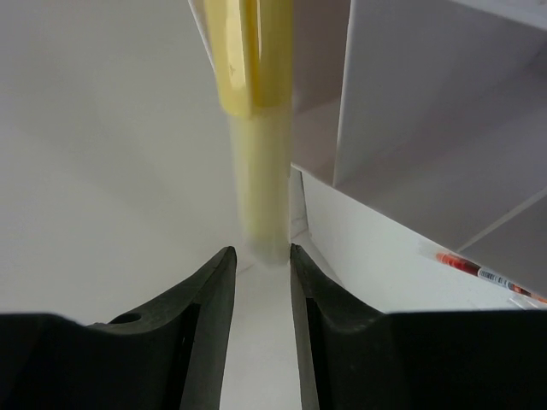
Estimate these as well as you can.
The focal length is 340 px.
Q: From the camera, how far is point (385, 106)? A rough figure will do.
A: 11 cm
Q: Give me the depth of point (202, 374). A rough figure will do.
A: 8 cm
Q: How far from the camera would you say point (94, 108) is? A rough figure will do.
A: 37 cm
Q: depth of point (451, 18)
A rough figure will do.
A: 9 cm
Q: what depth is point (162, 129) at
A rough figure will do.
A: 44 cm
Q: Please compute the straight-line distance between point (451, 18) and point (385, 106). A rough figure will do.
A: 3 cm
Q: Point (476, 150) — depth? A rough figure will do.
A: 14 cm
